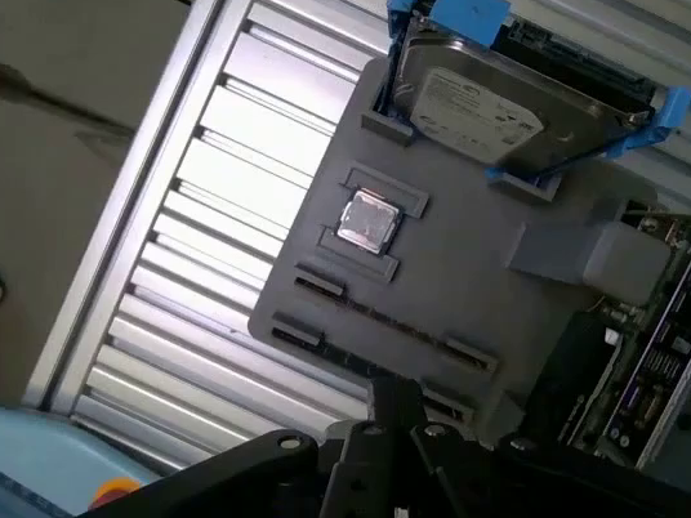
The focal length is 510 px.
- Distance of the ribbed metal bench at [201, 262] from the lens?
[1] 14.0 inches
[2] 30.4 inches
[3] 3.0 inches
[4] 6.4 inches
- 1
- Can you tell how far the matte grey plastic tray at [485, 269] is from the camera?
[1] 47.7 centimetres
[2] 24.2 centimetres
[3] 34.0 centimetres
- 3
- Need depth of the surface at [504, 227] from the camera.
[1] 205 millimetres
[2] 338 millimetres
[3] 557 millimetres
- 2
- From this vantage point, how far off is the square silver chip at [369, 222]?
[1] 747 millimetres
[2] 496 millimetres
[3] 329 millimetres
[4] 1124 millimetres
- 3
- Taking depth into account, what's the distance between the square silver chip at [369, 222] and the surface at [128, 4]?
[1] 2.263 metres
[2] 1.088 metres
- 2
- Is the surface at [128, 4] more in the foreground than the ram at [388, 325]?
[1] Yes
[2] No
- 2
